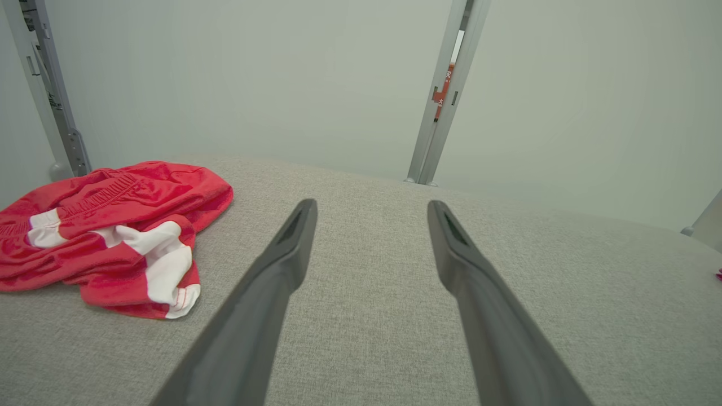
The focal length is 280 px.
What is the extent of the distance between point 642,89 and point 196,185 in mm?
1011

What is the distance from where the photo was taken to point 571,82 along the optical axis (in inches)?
26.19

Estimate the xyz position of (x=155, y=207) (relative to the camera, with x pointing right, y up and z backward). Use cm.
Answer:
(-20.7, -1.4, -27.3)

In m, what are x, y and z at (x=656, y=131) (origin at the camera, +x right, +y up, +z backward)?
(0.815, 0.172, -0.718)

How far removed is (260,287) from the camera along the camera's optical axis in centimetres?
6.7

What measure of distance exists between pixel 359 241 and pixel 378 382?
14.2 cm

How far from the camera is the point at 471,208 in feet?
1.392

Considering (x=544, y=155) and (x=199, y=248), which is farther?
(x=544, y=155)

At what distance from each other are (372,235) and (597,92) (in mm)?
748

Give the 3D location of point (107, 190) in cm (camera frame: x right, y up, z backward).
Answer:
(-25.5, 0.4, -26.8)

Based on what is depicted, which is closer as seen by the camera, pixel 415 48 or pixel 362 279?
pixel 362 279

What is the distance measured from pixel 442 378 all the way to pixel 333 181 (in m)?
0.301

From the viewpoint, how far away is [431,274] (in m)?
0.279

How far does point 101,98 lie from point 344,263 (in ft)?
2.887

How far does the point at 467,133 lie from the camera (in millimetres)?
740

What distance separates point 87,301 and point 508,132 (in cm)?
83.9

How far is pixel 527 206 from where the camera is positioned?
0.483 meters

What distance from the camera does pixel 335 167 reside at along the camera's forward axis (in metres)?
0.794

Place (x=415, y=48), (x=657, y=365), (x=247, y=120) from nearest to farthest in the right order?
(x=657, y=365)
(x=415, y=48)
(x=247, y=120)

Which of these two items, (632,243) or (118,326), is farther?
(632,243)

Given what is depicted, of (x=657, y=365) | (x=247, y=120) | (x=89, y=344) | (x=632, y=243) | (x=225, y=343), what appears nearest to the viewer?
(x=225, y=343)

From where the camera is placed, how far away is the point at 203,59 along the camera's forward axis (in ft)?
2.185

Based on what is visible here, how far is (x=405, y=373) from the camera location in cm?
19.5
